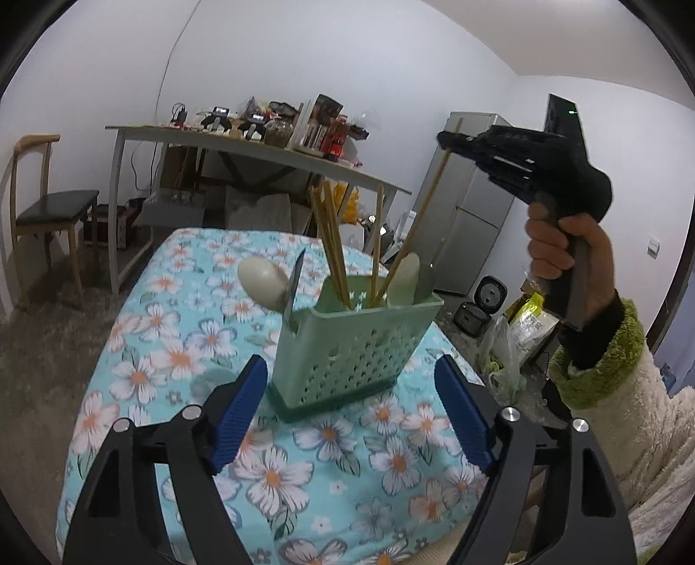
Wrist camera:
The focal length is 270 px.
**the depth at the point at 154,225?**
91 centimetres

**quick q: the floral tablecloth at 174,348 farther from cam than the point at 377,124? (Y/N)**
N

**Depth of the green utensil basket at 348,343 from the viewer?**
24 centimetres

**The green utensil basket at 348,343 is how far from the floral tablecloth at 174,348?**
21 centimetres

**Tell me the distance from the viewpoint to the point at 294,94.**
166 centimetres

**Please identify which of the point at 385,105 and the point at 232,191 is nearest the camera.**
the point at 232,191

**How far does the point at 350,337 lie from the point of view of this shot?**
23 centimetres

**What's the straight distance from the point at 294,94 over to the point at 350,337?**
219 centimetres

